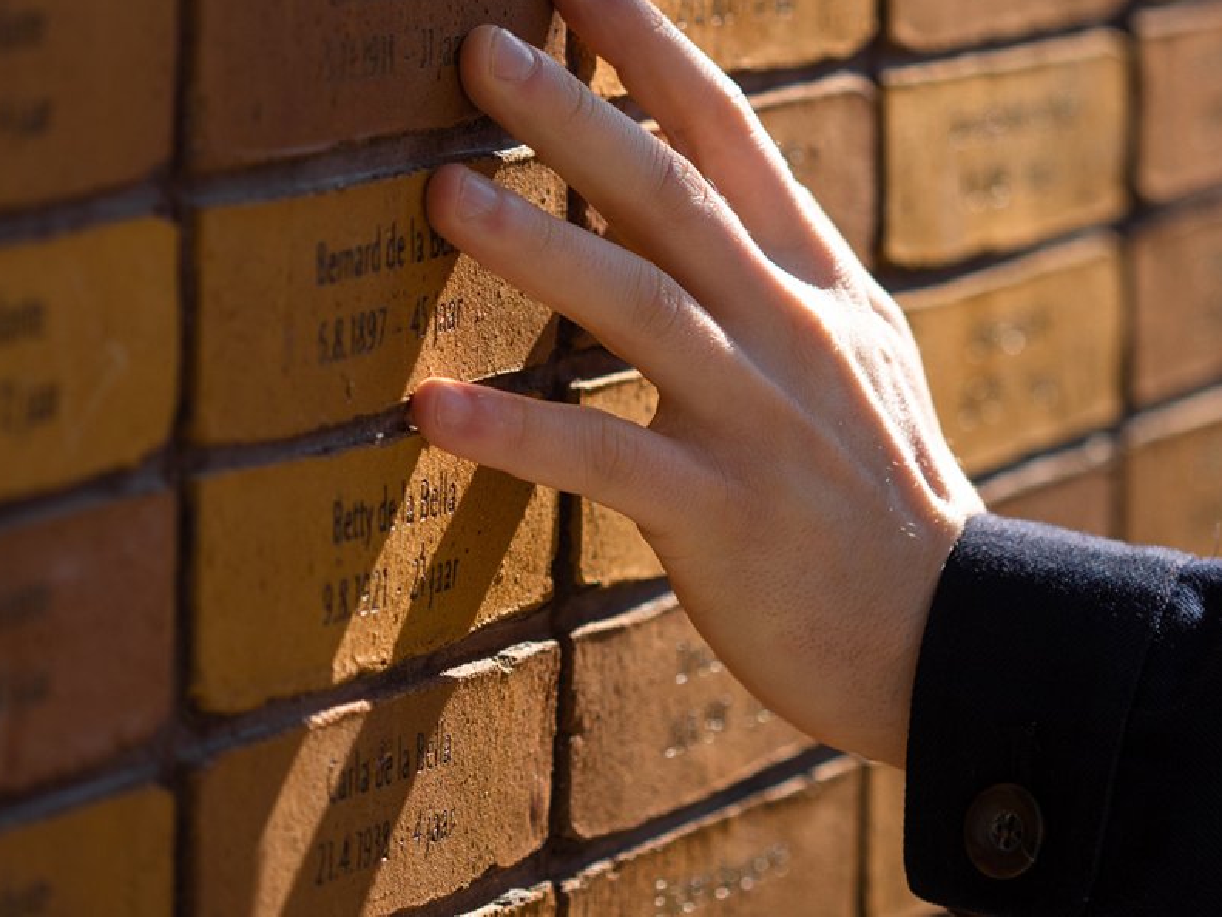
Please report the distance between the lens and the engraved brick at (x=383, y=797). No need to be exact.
93 centimeters

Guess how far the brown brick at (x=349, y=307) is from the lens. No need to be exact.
89 centimeters

